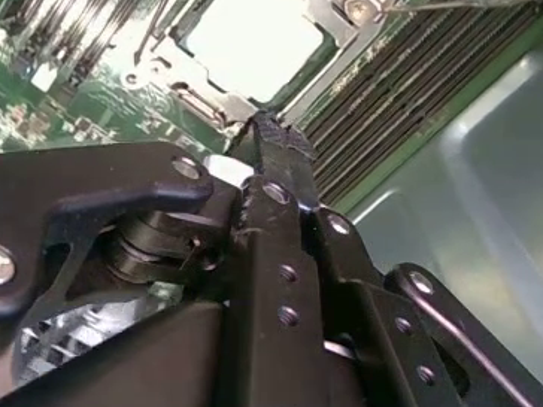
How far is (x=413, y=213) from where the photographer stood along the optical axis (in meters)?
0.252

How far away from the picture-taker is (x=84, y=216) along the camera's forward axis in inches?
3.50

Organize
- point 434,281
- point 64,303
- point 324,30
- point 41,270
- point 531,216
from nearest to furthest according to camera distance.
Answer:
point 41,270, point 64,303, point 434,281, point 531,216, point 324,30

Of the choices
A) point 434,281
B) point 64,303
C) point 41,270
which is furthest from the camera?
point 434,281

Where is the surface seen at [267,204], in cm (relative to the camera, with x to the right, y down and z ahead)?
(-0.1, 0.0, 11.8)

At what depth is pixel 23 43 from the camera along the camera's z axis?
8.83 inches

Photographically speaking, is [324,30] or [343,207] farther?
[343,207]

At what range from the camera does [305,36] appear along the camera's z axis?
0.231m

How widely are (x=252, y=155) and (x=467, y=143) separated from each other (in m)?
0.137

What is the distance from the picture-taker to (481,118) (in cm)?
25.5

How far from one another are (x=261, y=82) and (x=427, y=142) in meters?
0.081

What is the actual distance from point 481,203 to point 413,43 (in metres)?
0.069

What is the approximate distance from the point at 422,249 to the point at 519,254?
42 mm

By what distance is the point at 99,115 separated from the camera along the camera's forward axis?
25.5 centimetres

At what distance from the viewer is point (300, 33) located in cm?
23.0

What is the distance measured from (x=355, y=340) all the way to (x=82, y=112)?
195 millimetres

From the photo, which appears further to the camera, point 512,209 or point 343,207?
point 343,207

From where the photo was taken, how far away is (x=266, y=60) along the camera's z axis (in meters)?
0.235

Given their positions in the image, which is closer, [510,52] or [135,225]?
[135,225]

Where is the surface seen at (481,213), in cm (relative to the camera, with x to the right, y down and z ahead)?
(7.6, 0.4, 22.2)

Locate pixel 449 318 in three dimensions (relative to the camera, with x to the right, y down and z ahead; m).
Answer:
(0.033, 0.021, 0.112)

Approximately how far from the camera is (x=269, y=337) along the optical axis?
7.7 cm

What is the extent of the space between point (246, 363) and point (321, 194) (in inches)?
8.24
